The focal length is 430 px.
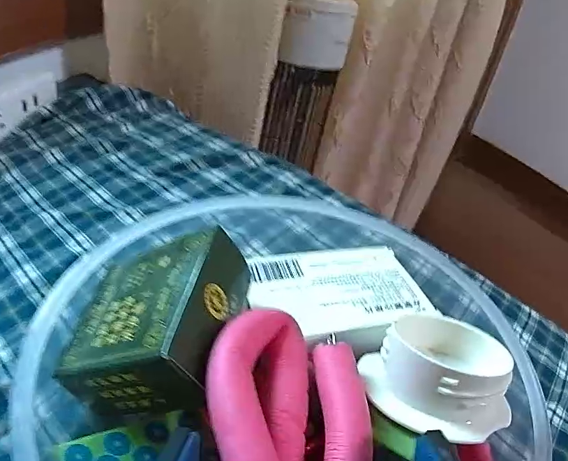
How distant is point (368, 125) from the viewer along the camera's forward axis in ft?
3.436

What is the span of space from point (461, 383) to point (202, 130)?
12.30 inches

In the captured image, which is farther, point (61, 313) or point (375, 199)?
point (375, 199)

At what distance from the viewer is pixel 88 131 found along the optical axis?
35.2cm

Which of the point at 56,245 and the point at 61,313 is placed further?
the point at 56,245

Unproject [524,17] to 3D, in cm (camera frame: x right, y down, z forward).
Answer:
(124.0, -123.8, 186.4)

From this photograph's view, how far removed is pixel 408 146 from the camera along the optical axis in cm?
117.6

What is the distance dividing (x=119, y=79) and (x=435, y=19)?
2.647 ft

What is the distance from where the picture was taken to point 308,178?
326 mm

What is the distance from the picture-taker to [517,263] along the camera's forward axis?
5.344 feet

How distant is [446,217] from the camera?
1.764 metres

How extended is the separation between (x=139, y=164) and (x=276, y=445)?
254 millimetres

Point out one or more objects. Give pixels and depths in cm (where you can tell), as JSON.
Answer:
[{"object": "rigid white cap", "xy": [443, 366], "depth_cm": 12.6}, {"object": "green box", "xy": [143, 325], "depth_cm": 13.7}, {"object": "pink foam roller", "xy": [282, 429], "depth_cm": 11.7}, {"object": "clear plastic bowl", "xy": [31, 379]}]

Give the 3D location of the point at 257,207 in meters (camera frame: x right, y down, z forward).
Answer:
(-0.015, -0.013, 0.237)

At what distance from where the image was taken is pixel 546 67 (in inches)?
75.11

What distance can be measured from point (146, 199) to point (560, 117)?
7.907 feet

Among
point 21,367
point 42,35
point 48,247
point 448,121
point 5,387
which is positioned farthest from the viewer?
point 448,121

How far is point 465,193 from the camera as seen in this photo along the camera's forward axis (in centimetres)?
200.3
